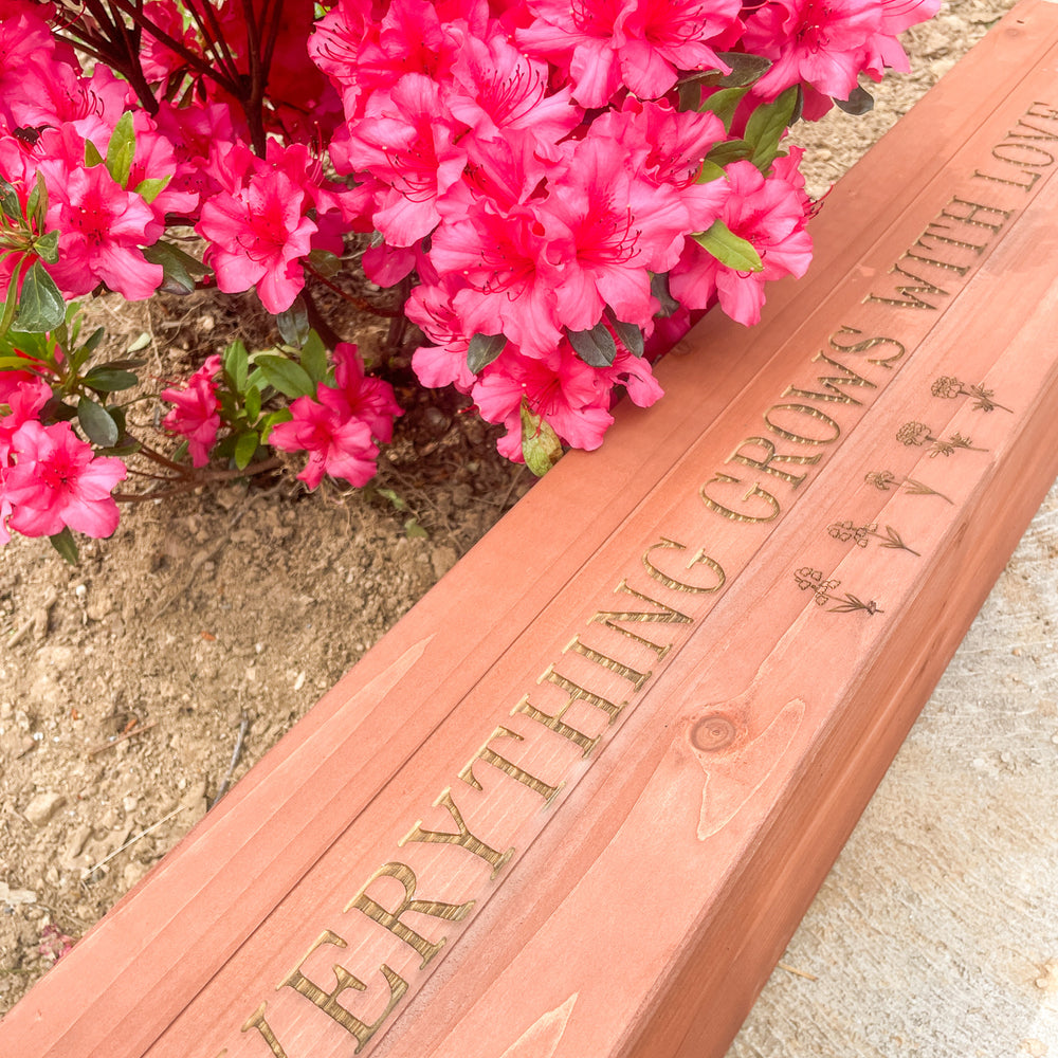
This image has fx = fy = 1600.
is the green foliage at [729, 248] over 33 millimetres wide no
Would a 100 millimetres slot accommodate the pink azalea flower at [608, 236] widthwise? yes
Depth to the green leaf at [770, 128], please. [millimeters] Leave out the unit. 687
How far off is the pink azalea flower at [608, 236] from whoever took this picture in millimeters? Leave out the unit. 621
What gripper opening do I need for the carved letter at [333, 993] in millimeters? Leave out the unit. 44
